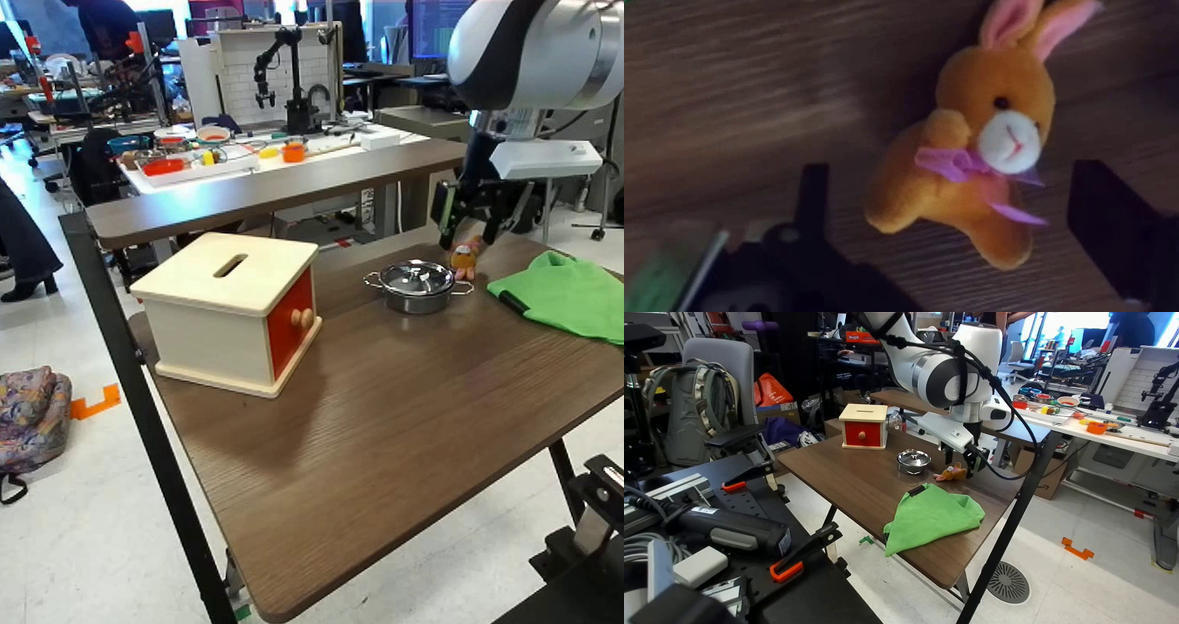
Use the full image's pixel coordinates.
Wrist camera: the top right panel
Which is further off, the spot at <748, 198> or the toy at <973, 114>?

spot at <748, 198>

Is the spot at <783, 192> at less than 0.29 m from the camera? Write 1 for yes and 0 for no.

1

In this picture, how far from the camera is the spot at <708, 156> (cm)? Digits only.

19.4

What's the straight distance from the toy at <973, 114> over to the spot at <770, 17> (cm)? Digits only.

6.9

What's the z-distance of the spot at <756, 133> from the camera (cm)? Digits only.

19.1

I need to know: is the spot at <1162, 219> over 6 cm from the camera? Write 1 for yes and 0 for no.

1

